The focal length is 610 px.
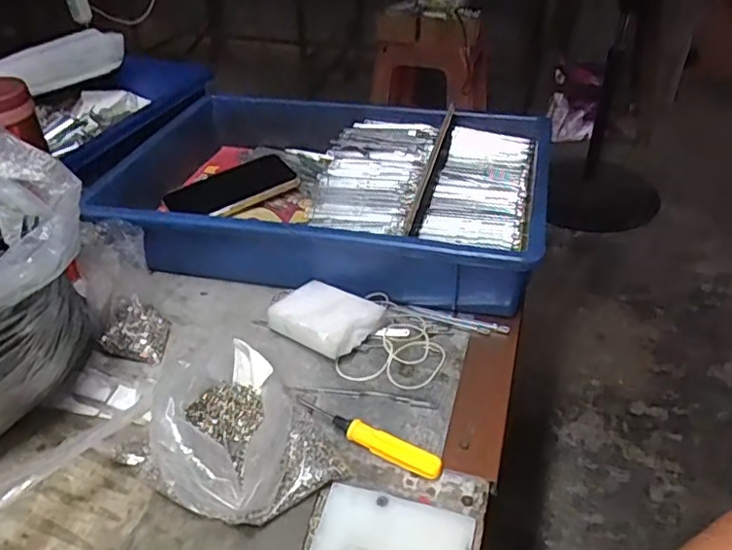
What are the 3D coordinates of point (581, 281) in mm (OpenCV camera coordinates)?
(553, 16, 1563)

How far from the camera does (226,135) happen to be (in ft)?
2.503

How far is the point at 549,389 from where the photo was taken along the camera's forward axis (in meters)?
1.240

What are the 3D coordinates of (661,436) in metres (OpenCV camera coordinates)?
(0.544, 0.297, 1.119)

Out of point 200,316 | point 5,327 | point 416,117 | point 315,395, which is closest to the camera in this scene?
point 5,327

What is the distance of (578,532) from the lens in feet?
3.332

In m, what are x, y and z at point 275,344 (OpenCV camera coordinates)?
(-0.076, 0.058, 0.506)

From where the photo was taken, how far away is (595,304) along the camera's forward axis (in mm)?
1367

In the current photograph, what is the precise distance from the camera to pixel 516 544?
3.303 feet

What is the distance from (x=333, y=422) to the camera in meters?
0.438

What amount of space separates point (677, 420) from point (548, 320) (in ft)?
1.020

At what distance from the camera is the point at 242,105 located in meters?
0.745

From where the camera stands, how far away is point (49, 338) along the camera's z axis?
0.393m

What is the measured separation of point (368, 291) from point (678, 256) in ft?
3.785

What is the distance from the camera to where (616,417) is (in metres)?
1.199

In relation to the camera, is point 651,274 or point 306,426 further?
point 651,274

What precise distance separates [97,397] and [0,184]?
17.3 cm

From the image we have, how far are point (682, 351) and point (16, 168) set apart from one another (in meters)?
1.296

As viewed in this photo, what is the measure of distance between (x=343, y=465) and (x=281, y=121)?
1.539 ft

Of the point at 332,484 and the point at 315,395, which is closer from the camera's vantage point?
the point at 332,484

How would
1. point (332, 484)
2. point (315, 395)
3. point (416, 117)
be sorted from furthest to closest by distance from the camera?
1. point (416, 117)
2. point (315, 395)
3. point (332, 484)

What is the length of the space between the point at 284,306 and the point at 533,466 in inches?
30.33

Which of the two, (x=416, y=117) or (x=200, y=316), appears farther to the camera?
(x=416, y=117)
